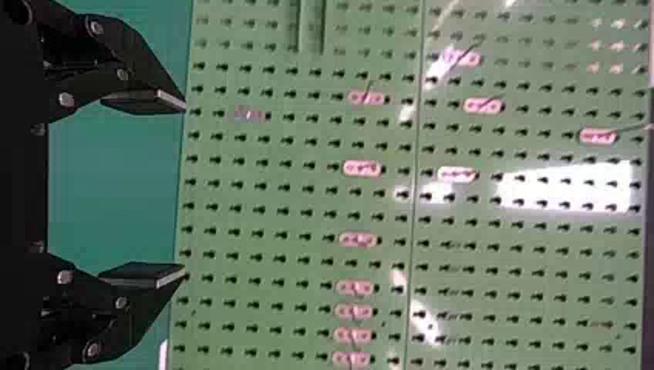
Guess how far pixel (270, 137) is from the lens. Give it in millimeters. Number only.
721
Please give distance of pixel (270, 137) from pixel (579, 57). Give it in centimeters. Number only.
70.3
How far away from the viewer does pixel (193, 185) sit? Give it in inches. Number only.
28.4
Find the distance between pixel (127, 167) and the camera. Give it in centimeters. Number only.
71.1
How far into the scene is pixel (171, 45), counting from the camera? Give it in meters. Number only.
0.722
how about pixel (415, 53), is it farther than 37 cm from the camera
Yes
